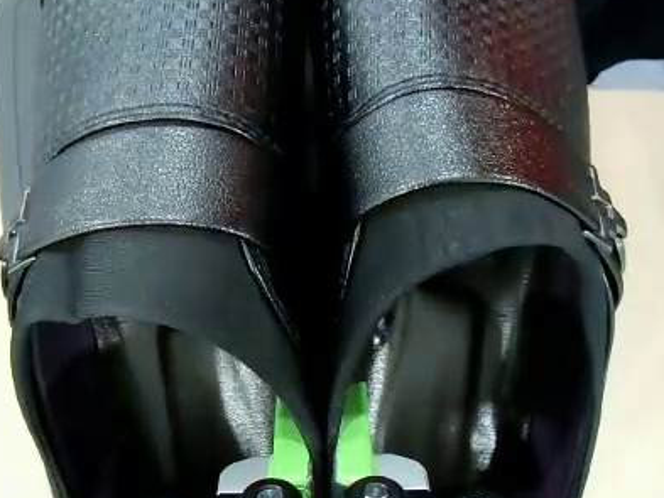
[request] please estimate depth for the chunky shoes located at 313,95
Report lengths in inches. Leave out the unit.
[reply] 5.8
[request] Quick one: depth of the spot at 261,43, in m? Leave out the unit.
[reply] 0.135
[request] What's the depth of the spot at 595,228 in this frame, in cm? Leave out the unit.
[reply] 11.9
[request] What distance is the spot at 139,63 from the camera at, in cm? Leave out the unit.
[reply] 12.3
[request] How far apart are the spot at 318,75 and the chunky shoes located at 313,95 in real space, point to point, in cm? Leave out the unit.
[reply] 0.5
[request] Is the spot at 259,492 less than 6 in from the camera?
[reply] yes
